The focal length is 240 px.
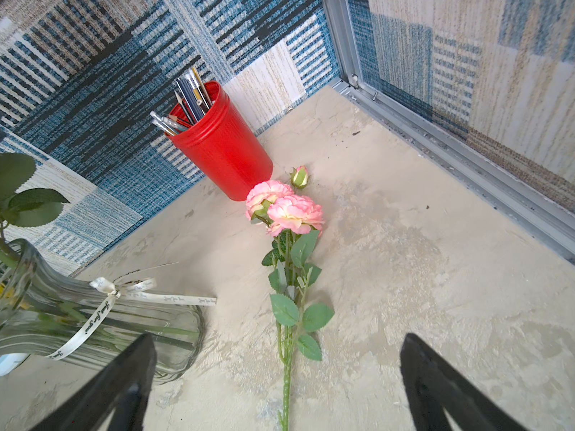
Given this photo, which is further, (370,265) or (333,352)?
(370,265)

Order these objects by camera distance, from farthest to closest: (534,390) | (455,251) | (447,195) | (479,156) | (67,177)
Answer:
(67,177)
(479,156)
(447,195)
(455,251)
(534,390)

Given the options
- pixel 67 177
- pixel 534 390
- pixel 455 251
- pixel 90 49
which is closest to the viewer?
pixel 534 390

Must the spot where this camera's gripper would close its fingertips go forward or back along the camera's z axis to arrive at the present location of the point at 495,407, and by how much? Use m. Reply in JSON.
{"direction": "back", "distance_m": 0.032}

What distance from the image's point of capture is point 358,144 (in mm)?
388

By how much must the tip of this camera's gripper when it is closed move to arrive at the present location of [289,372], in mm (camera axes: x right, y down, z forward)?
(1, 104, 160)

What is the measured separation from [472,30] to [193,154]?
1.192 ft

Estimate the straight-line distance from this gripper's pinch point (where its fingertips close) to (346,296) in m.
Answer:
0.204

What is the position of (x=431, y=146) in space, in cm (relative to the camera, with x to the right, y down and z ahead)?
(20.7, -9.3, 34.9)

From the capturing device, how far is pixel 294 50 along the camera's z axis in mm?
472

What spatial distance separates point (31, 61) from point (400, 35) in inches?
21.49

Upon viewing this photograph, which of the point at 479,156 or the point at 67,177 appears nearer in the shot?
the point at 479,156

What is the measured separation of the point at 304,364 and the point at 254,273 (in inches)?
5.24

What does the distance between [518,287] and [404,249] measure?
3.93 inches

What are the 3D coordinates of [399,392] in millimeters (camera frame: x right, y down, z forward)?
(102, 151, 223)

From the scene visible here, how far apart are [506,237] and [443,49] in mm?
224

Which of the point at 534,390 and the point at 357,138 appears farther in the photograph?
the point at 357,138

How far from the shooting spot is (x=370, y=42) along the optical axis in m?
0.429

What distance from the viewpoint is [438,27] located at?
291 millimetres

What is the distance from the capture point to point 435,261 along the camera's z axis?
262mm

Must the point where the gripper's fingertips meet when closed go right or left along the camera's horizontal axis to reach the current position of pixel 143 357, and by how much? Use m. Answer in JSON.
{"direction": "left", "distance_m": 0.052}

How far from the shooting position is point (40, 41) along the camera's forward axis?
0.344 metres

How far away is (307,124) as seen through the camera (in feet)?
1.540

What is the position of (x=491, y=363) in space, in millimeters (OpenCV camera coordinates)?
(173, 117, 207)

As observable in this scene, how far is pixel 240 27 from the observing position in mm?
419

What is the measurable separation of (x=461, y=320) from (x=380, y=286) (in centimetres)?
7.7

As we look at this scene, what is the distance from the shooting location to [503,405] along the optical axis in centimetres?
19.2
